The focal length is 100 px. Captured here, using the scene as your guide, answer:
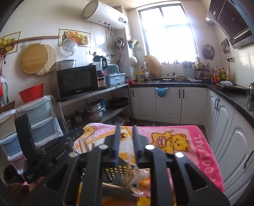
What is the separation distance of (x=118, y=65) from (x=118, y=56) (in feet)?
0.618

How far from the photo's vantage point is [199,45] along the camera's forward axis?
1.180 metres

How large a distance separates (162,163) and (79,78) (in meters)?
0.914

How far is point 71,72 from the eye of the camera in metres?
0.738

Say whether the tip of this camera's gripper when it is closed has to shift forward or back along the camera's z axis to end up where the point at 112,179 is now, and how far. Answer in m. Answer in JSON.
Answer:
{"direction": "forward", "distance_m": 0.122}

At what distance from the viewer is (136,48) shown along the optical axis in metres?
1.885

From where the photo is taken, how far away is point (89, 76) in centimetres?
85.5

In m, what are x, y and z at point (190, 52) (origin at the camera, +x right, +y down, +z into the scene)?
(1.281, -1.041, 1.411)

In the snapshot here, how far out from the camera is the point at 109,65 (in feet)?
4.778

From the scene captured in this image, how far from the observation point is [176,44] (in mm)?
1524

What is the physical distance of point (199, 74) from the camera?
132.8cm

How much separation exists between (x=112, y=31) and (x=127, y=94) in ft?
4.580

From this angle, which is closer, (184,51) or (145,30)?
(184,51)

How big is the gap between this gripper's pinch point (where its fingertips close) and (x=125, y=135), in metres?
0.452

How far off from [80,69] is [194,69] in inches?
72.32

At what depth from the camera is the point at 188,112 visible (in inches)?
49.12

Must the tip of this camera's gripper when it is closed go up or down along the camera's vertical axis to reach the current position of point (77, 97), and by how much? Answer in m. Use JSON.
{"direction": "up", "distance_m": 0.106}

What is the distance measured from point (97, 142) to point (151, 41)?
7.109ft

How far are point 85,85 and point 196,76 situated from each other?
5.782ft

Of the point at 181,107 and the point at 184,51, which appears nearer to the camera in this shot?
the point at 181,107

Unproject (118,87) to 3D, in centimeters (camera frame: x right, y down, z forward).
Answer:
(-10.8, -23.0, 132.0)

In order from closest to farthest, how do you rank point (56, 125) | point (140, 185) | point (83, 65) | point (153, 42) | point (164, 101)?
point (140, 185) → point (56, 125) → point (83, 65) → point (164, 101) → point (153, 42)

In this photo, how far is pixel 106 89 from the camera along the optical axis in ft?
3.801

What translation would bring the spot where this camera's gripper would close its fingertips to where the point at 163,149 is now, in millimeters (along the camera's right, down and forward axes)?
(174, 173, 269)

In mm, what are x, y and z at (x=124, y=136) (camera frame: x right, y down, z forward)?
(-13, 189, 547)

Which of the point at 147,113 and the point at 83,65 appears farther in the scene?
the point at 147,113

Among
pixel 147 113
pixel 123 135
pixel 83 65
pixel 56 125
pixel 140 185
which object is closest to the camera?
pixel 140 185
